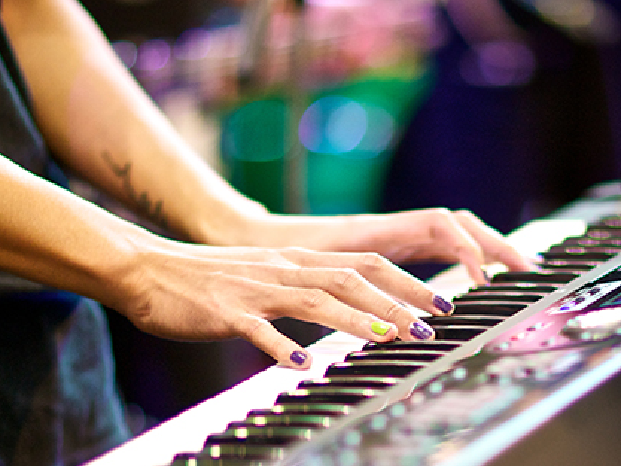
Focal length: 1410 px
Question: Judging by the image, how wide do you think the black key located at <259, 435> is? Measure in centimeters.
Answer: 1.1

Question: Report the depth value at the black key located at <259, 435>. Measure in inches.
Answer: 38.7

